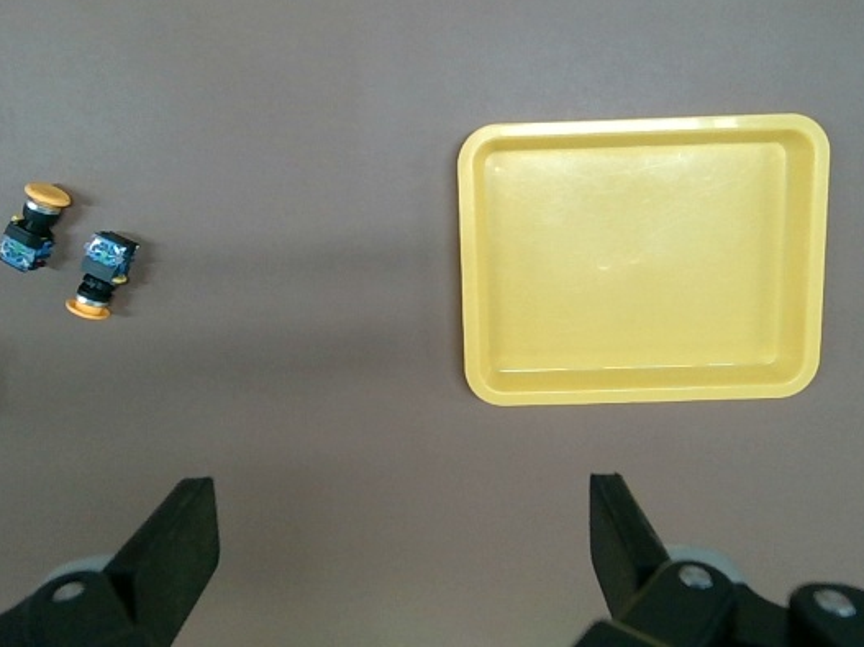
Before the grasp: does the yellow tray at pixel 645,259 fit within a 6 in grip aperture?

No

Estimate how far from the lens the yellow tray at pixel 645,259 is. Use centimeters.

Roughly 60.6 cm

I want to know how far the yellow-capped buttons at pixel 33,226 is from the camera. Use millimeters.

Roughly 593 mm

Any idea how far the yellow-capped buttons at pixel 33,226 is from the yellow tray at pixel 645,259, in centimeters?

Roughly 58.0 cm

